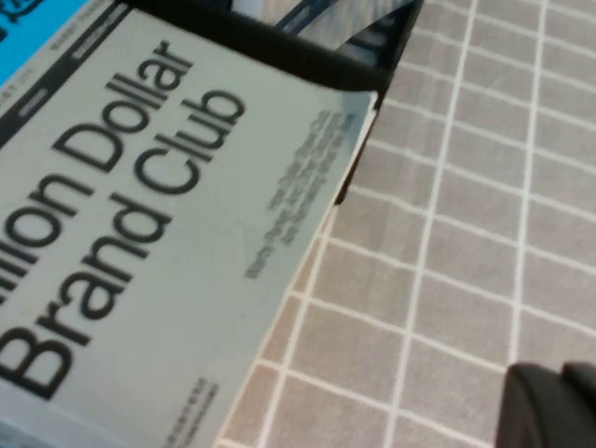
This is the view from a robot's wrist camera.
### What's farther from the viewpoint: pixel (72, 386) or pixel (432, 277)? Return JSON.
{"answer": "pixel (432, 277)"}

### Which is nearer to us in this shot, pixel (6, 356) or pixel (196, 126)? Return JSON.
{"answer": "pixel (6, 356)"}

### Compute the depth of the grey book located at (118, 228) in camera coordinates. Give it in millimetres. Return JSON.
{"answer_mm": 242}

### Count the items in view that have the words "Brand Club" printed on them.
Just one.

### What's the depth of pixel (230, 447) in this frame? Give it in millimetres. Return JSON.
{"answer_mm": 303}

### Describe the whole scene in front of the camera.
A pale book or magazine with large black lettering lies at the left, next to a dark-edged item and a patch of bright blue. The surface to the right is greyish-beige with a grid of white lines. Part of a dark object, possibly the gripper, shows in the bottom right corner.

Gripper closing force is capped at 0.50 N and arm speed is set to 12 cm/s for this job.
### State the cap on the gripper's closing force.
The closing force is capped at 0.50 N.

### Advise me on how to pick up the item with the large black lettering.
Grip it gently along its edge and keep it flat so the cover and pages don't bend or crease.

